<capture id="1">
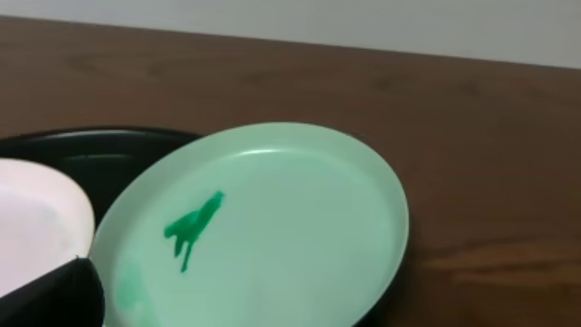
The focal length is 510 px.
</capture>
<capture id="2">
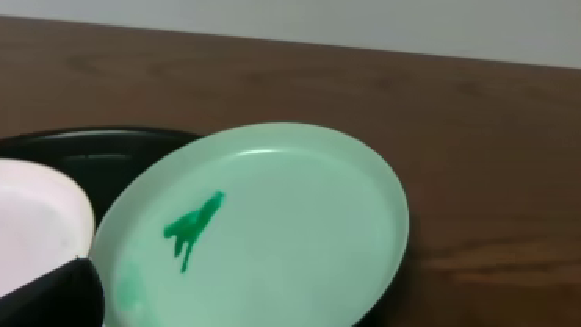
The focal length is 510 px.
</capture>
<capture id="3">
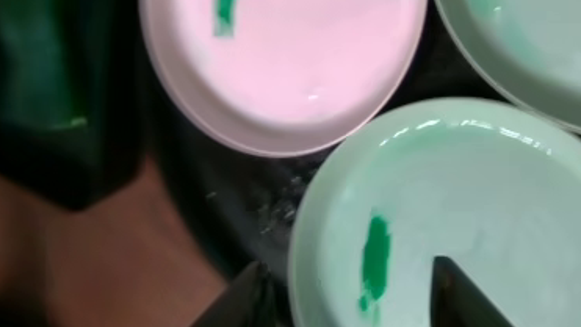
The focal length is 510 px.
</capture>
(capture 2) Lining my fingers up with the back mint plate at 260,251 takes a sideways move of 0.049 m left.
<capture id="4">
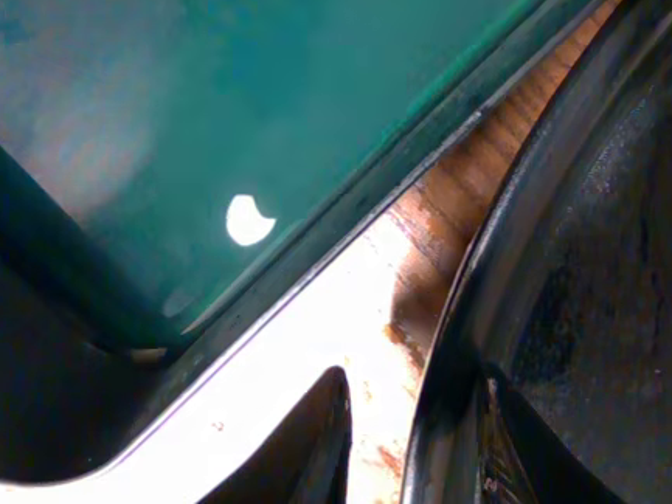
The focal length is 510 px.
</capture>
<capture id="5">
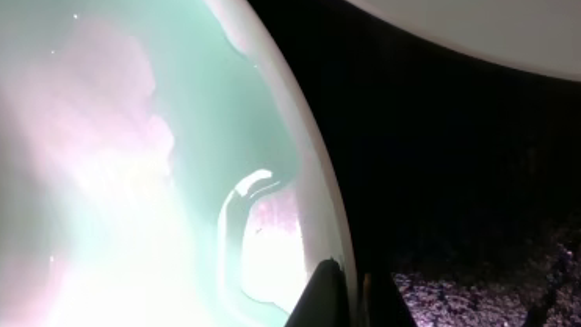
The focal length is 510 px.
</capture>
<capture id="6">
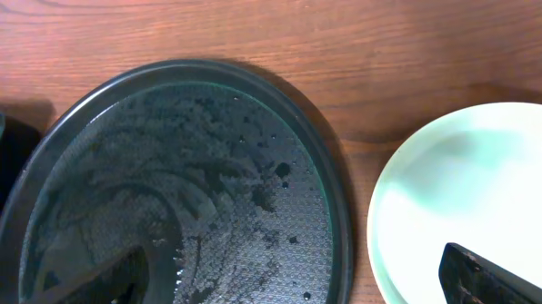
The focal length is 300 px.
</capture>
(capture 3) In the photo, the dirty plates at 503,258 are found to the right of the gripper.
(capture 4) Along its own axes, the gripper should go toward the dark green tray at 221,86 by 0.037 m left and 0.054 m up.
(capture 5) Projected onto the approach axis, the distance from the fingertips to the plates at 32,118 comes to 0.030 m.
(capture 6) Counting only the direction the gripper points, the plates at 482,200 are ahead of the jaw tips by 0.115 m.
